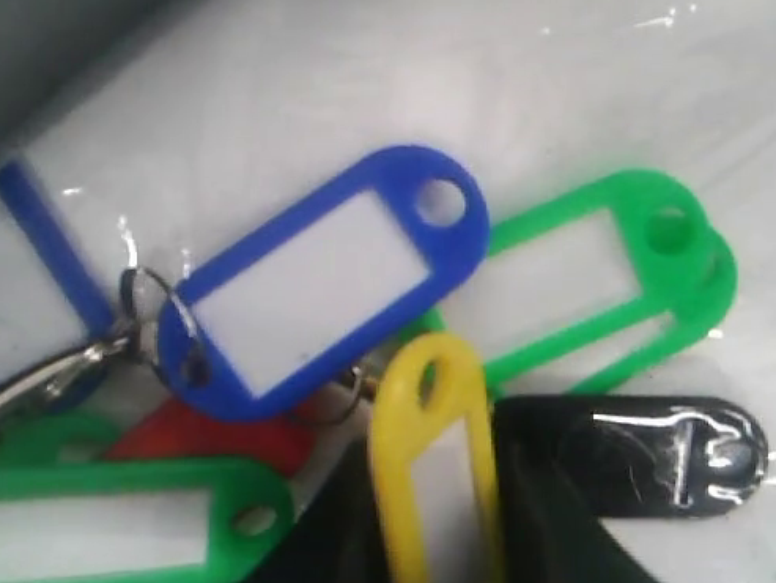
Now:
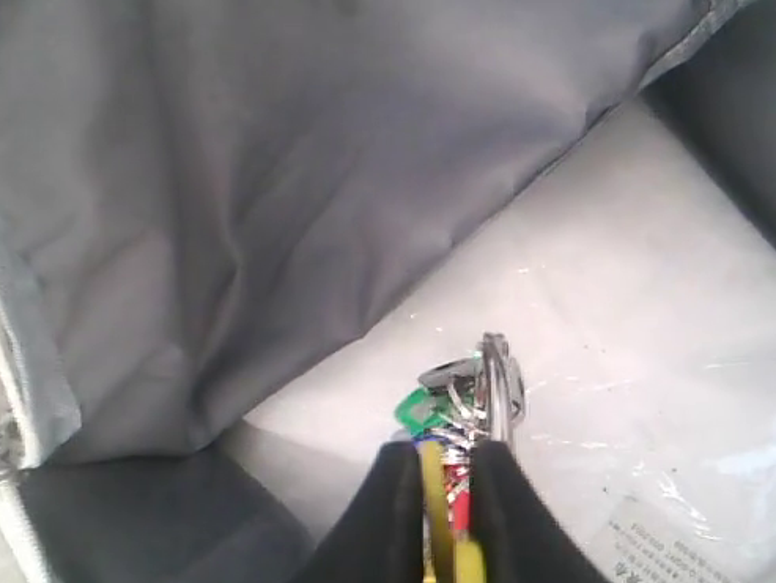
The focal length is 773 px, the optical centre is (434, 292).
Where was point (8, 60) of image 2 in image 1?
out of view
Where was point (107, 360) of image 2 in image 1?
out of view
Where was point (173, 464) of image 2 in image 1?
out of view
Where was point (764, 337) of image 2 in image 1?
out of view
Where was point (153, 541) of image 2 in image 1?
out of view
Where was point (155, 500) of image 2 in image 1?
out of view
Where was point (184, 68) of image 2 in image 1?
out of view
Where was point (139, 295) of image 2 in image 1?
out of view
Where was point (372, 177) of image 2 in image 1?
out of view
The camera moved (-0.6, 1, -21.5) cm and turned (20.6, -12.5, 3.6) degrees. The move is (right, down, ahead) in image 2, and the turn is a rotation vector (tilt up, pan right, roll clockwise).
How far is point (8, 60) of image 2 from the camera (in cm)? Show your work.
In image 1: out of view, so can't triangulate
Depth by eye ≈ 23.3 cm
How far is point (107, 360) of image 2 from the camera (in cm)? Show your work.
In image 1: out of view, so can't triangulate
Depth by eye ≈ 24.5 cm
